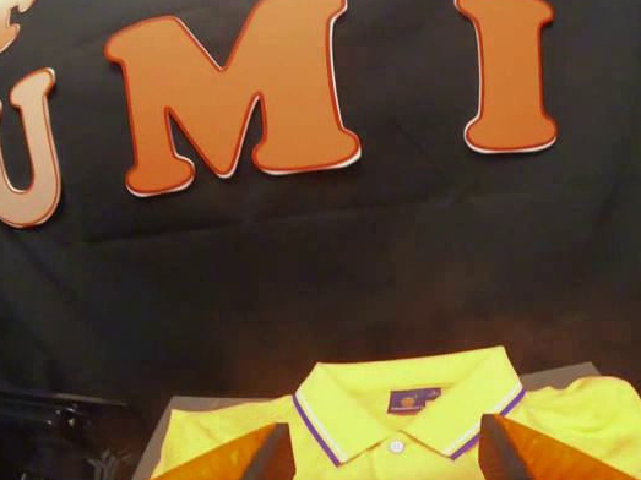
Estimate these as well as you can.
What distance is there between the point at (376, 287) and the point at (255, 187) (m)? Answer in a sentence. A straight line from the point at (376, 287) to the point at (255, 187) would be 0.264 m long.
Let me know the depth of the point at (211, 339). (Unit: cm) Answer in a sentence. The depth of the point at (211, 339) is 71.3 cm.
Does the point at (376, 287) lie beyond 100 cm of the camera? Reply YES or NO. NO
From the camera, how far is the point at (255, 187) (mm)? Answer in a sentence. Relative to the camera, the point at (255, 187) sits at a depth of 597 mm.
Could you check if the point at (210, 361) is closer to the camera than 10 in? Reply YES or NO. NO
